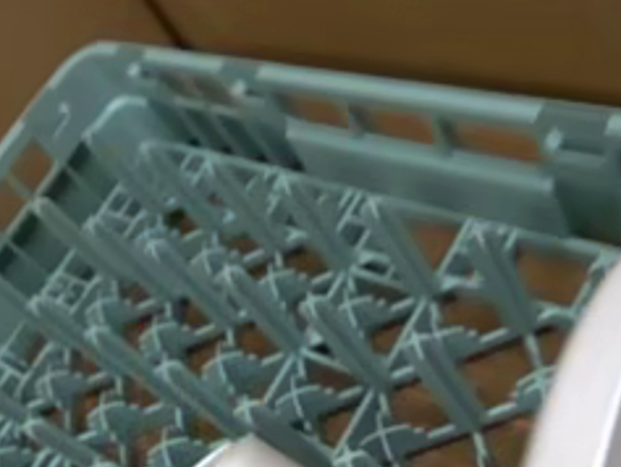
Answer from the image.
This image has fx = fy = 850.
**Question:** Judging by depth only, is the surface at column 69, row 232 nearer to the viewer than the surface at column 559, row 216? (yes/no)
**Answer:** No

**Question:** What's the distance from my viewpoint to the surface at column 221, row 350? No need to be exact.
**Answer:** 45 cm

**Question:** What distance is the surface at column 389, row 11 from the camera at? No need to be exact.
**Answer:** 50 cm

**Question:** What's the depth to the surface at column 224, row 14? No need to be exact.
**Answer:** 62 cm

**Question:** Tell me the distance between the camera and the surface at column 431, row 253. No need to be exact.
**Answer:** 45 cm

**Question:** Range to the surface at column 320, row 300? No need to be exact.
**Answer:** 41 cm

**Question:** Please determine how far apart the surface at column 221, row 350 and the surface at column 69, row 232 are. No need to be exact.
**Answer:** 13 cm

**Question:** How far does the surface at column 224, row 14 sit from the surface at column 559, row 216? No need to be exact.
**Answer:** 32 cm

